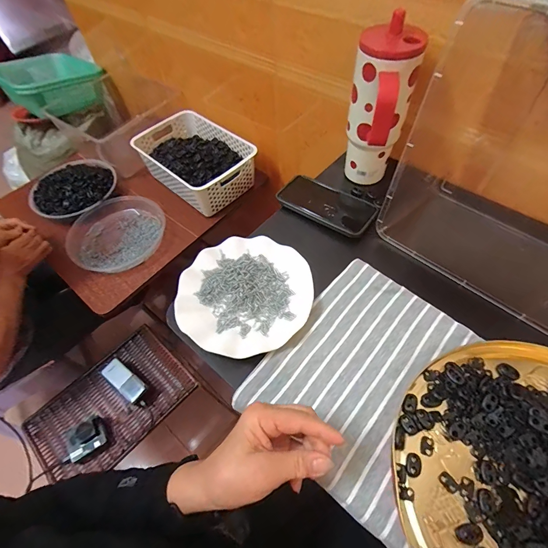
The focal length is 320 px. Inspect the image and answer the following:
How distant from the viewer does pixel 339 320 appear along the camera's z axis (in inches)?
16.82

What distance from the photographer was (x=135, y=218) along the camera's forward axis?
0.868 metres

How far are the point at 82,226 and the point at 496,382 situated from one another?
0.924m

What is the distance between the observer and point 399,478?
325 millimetres

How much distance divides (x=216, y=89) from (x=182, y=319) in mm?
978

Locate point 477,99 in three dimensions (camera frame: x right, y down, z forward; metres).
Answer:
(0.294, -0.252, 0.458)

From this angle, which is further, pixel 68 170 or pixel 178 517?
pixel 68 170

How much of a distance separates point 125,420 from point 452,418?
2.435ft

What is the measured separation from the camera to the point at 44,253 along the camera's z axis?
0.759 m

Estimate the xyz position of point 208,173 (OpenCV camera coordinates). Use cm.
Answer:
(-17.2, -26.1, 82.9)

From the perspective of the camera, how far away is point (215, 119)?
3.708ft

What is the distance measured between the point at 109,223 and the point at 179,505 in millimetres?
755

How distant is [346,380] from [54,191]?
3.055ft

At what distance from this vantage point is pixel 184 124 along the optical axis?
0.954 m

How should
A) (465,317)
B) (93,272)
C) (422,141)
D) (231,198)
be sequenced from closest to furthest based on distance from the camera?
(465,317)
(422,141)
(93,272)
(231,198)

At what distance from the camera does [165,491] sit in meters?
0.288

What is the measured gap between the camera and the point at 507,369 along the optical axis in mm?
375

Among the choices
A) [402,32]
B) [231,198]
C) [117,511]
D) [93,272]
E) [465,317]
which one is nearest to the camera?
[117,511]

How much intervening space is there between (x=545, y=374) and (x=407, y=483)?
21.0cm

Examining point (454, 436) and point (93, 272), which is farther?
point (93, 272)

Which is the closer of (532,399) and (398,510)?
(398,510)

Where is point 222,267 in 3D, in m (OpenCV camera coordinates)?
(-0.077, -0.009, 0.471)

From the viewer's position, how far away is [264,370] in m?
0.390
